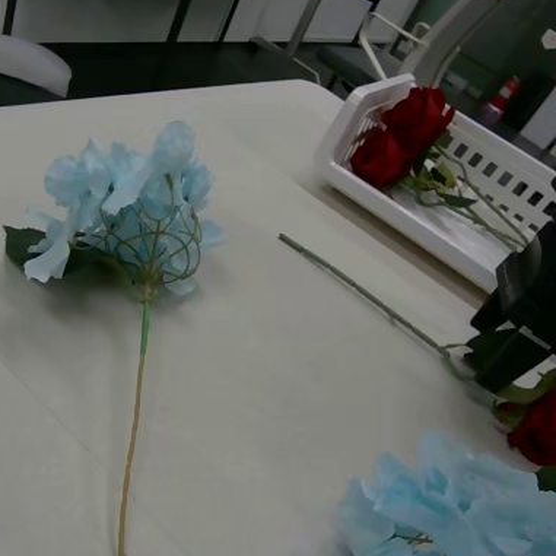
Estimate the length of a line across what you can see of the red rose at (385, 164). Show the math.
Real size: about 6.9 cm
Edges: (362, 143), (400, 179)
Size in pixels = sqrt((400 - 362)^2 + (179 - 143)^2) = 52 px
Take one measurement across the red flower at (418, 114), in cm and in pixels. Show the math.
Real size: about 6.8 cm
Edges: (405, 99), (438, 138)
Size in pixels = sqrt((438 - 405)^2 + (138 - 99)^2) = 51 px
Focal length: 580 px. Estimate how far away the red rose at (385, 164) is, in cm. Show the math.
Depth = focal length * real size / size in pixels = 580 * 6.9 / 52 = 77.0 cm
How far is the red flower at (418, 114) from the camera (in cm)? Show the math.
Depth = focal length * real size / size in pixels = 580 * 6.8 / 51 = 77.3 cm
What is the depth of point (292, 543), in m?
0.334
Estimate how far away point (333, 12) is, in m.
4.128
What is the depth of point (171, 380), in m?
0.392
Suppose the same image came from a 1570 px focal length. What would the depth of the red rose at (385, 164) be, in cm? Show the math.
Depth = focal length * real size / size in pixels = 1570 * 6.9 / 52 = 208.3 cm
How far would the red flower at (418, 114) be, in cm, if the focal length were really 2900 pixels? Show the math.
Depth = focal length * real size / size in pixels = 2900 * 6.8 / 51 = 386.7 cm
